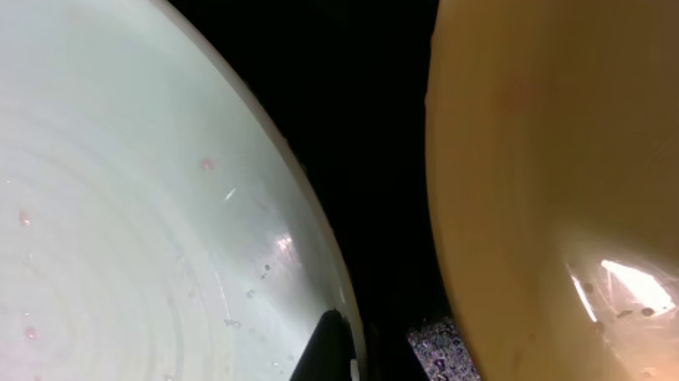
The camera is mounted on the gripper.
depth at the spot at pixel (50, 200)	104 millimetres.
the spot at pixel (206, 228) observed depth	97 millimetres.
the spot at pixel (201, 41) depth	85 millimetres.
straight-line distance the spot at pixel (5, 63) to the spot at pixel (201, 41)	43 millimetres.
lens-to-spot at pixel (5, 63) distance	94 millimetres.
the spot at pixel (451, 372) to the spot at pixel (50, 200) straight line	94 millimetres.
